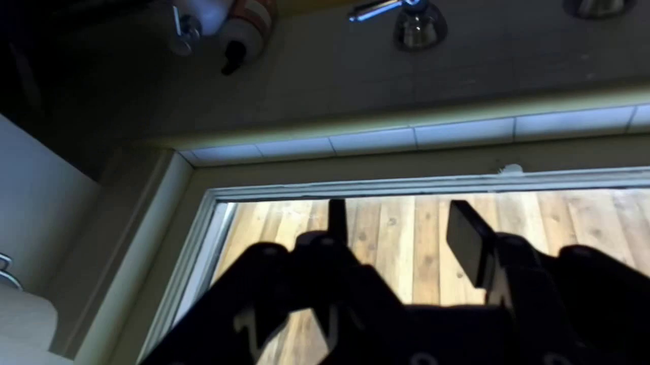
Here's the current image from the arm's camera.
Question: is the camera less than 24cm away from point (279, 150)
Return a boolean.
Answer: false

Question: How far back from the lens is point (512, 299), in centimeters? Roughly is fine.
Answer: approx. 9cm

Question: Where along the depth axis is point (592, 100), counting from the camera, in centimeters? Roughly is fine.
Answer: approx. 37cm

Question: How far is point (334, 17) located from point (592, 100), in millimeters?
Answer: approx. 375mm

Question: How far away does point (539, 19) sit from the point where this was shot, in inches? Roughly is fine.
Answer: approx. 17in

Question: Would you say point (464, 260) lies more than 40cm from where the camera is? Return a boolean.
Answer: false

